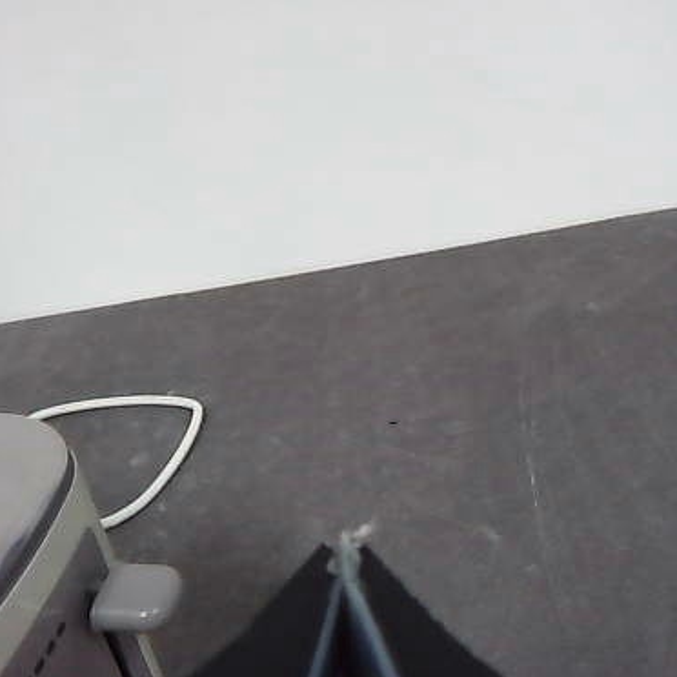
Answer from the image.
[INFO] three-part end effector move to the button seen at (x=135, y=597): Left 7.9 centimeters, down 10.0 centimeters, forward 13.5 centimeters.
